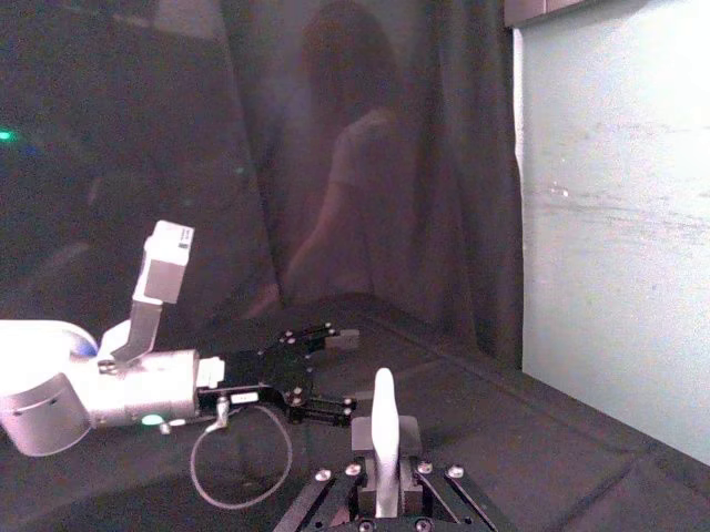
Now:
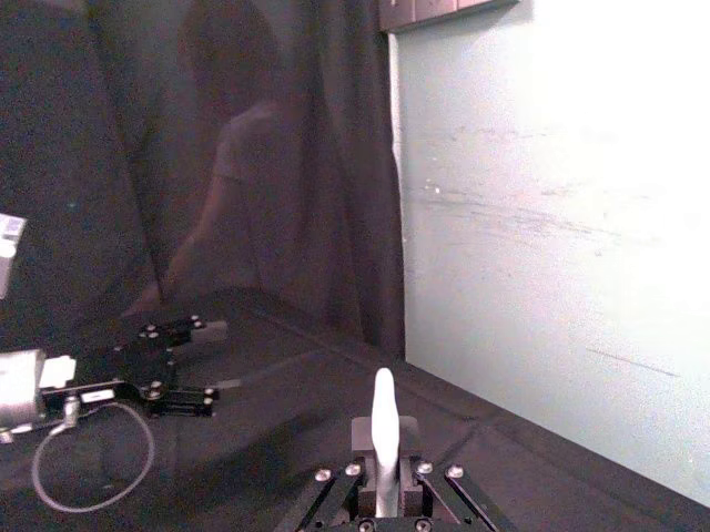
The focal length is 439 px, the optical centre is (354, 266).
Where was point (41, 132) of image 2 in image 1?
[185, 148]
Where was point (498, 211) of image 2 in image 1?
[641, 215]
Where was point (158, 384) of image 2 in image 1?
[299, 390]
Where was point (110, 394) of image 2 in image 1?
[255, 396]
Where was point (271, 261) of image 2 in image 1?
[384, 266]
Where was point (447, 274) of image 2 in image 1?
[574, 284]
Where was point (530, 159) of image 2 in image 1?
[686, 155]
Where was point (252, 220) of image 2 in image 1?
[367, 226]
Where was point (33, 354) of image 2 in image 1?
[191, 354]
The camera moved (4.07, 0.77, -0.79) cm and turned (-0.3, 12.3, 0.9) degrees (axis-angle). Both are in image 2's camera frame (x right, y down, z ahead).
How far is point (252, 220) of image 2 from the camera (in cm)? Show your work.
In image 1: (367, 226)
Lens distortion: small
Corrected for the turn = (367, 226) rotated by (0.3, -12.3, -0.9) degrees = (271, 224)
Disparity in x = 271 − 252 = 19 px
Pixels from centre = 271 − 354 = -83 px
Depth = (focal length × move right − pixels from centre × move ahead) ÷ disparity = (439 × 4.07 − (-83) × (-0.79)) ÷ 19 = (1786.73 − 65.57) ÷ 19 = 1721.16 ÷ 19 = 90.6 cm
